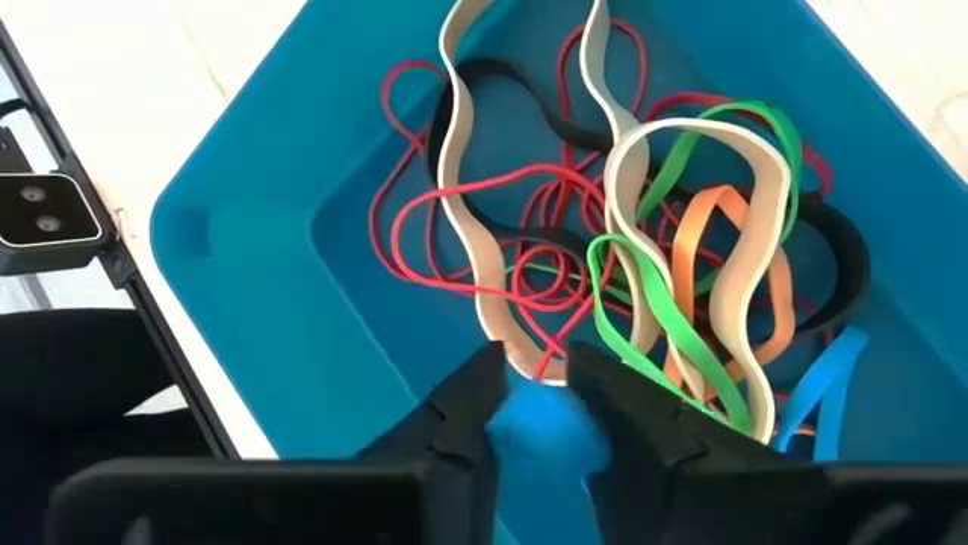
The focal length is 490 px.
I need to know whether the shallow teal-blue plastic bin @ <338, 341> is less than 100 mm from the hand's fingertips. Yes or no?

no

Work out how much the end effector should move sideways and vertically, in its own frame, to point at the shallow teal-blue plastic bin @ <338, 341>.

left 72 mm and down 41 mm

